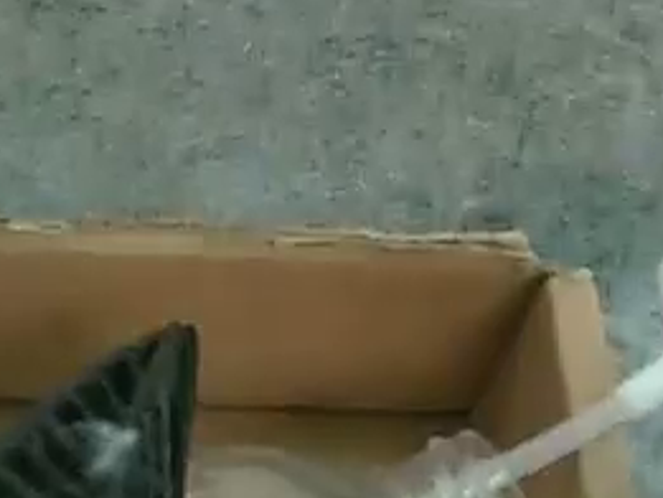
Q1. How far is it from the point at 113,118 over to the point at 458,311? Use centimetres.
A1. 8.6 centimetres

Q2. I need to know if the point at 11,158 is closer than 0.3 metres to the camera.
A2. Yes

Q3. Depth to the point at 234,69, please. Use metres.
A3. 0.217 metres

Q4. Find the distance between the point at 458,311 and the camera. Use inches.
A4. 6.1 inches

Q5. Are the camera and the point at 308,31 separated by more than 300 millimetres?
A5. No

